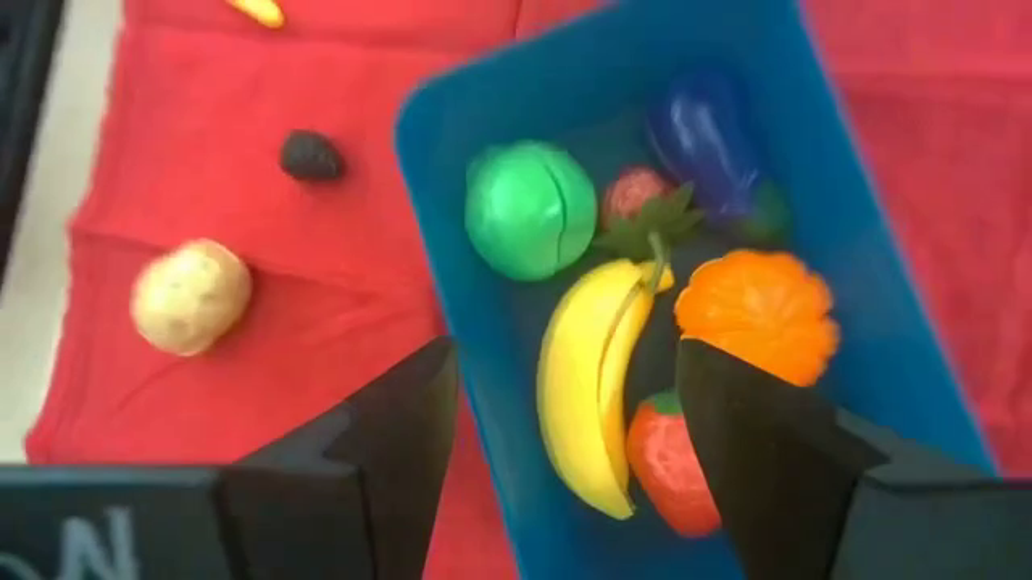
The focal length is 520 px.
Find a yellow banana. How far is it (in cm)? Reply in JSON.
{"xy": [603, 308], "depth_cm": 18.7}
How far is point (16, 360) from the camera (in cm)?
28.5
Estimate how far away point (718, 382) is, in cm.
8.6
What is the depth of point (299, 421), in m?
0.242
